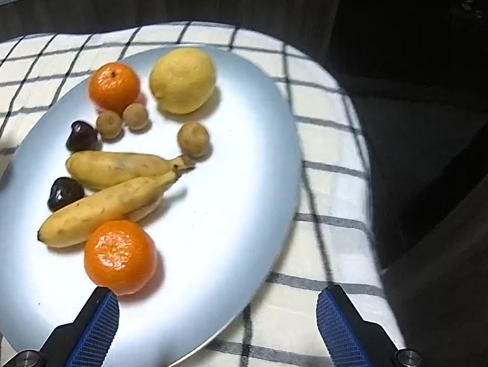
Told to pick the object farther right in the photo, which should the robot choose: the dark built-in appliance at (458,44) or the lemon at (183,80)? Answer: The dark built-in appliance
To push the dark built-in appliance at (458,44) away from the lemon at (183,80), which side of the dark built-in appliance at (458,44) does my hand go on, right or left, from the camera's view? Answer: Left
